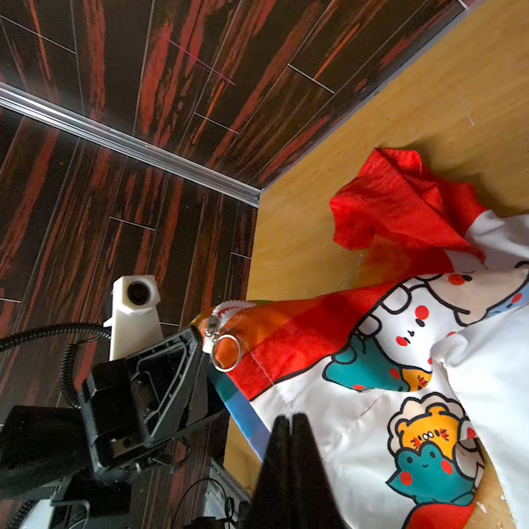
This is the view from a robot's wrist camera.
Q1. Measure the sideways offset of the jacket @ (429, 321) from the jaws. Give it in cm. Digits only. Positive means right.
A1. +11.7

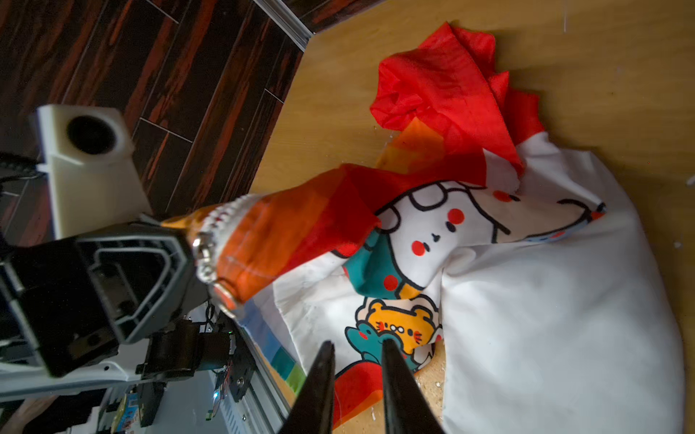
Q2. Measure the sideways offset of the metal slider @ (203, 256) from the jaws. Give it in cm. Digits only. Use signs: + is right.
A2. -6.8

